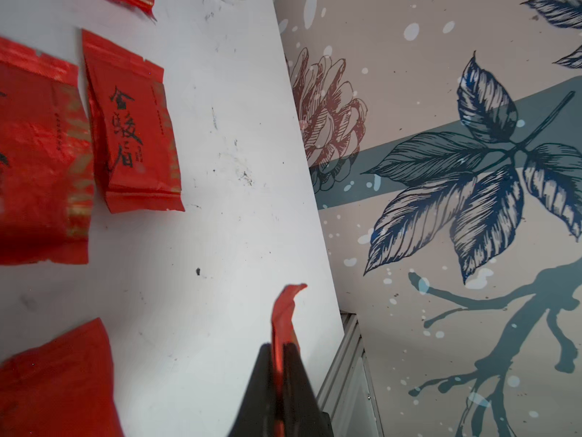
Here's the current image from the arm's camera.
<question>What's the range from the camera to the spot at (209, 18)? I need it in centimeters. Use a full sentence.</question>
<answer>The z-distance from the camera to the spot at (209, 18) is 26.2 centimeters.</answer>
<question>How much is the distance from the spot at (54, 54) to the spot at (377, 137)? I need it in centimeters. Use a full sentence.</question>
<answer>The vector from the spot at (54, 54) to the spot at (377, 137) has a length of 44.1 centimeters.</answer>
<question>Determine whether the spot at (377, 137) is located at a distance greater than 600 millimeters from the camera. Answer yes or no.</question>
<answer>no</answer>
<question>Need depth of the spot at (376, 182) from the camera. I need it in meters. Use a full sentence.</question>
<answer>The estimated depth of the spot at (376, 182) from the camera is 0.472 meters.</answer>
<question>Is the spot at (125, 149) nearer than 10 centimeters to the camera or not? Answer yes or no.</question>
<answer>no</answer>
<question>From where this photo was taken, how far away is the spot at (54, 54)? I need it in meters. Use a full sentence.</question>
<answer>The camera sees the spot at (54, 54) at a depth of 0.133 meters.</answer>
